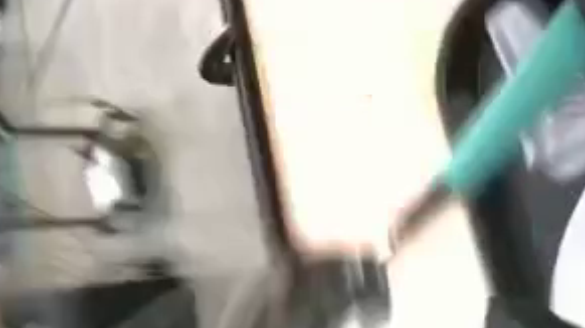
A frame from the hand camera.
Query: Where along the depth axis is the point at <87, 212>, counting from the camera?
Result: 3.649 m or so.
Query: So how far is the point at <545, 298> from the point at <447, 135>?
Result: approx 0.126 m
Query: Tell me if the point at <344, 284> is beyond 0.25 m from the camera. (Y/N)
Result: Y
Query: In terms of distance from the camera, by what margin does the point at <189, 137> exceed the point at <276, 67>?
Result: 2.240 m behind.
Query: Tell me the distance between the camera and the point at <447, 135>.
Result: Around 0.455 m.
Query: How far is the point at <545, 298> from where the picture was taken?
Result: Estimated at 0.404 m.
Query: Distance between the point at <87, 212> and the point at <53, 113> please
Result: About 1.017 m.
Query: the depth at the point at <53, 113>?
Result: Its depth is about 4.337 m.
